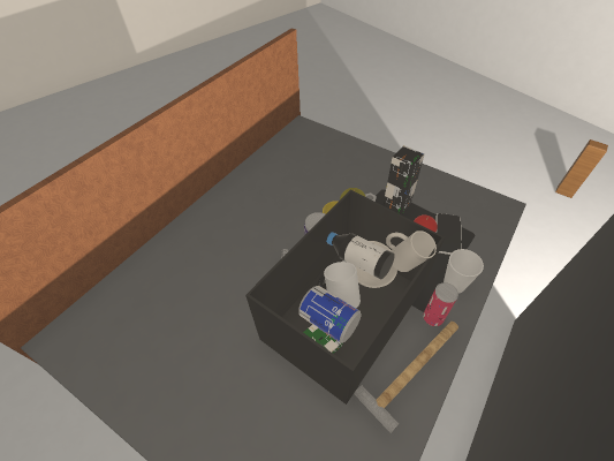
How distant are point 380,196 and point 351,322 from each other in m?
0.618

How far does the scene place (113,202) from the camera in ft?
3.197

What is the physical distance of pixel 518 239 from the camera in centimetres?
188.9

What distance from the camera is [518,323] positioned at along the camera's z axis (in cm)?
149.2

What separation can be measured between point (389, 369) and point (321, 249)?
1.105 ft

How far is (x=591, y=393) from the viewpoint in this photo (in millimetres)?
675

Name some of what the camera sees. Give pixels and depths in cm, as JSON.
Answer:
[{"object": "mug", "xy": [407, 252], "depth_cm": 80.3}, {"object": "can", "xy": [330, 314], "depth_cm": 71.0}, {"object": "box", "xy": [402, 179], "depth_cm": 106.7}, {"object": "hammer", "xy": [402, 379], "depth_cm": 81.2}]

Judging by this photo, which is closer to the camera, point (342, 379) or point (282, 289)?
point (342, 379)

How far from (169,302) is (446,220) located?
2.763 feet

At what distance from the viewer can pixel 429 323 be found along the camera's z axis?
91.3 cm

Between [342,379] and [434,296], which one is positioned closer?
[342,379]

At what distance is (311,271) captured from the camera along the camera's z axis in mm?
966

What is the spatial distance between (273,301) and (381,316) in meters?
0.289

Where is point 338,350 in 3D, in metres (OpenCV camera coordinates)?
(0.076, 0.295, 0.883)

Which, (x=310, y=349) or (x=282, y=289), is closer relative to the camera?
(x=310, y=349)

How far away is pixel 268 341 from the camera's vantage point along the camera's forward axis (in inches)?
34.28

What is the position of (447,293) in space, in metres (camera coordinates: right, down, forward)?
(0.325, 0.146, 0.828)

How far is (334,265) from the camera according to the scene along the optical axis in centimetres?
79.2
